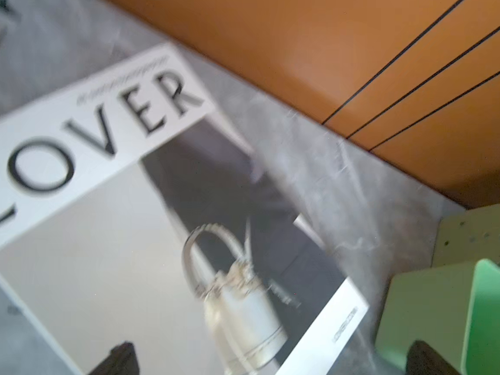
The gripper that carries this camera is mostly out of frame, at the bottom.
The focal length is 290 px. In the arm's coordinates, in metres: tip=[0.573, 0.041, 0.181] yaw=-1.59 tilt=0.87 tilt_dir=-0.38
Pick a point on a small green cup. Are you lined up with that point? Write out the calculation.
Small green cup: pixel (498, 321)
Spot straight below the gripper: (203, 331)
Gap right in the picture ~ 0.239 m
Gap up in the picture ~ 0.003 m
Picture right, in the arm's axes = (cos(yaw), sin(yaw)) = (cos(-1.59), sin(-1.59)) = (-0.019, -1.000)
Picture up, in the arm's axes = (-sin(yaw), cos(yaw)) = (1.000, -0.019)
Move = gap right * picture right + gap up * picture up = 0.239 * (-0.019, -1.000) + 0.003 * (1.000, -0.019) = (-0.002, -0.239) m
Goal = tip + move = (0.573, 0.041) + (-0.002, -0.239) = (0.571, -0.198) m
Length of the move = sqrt((-0.002)**2 + (-0.239)**2) = 0.239 m
Lined up (within 0.02 m)? 0.239 >= 0.02, so no
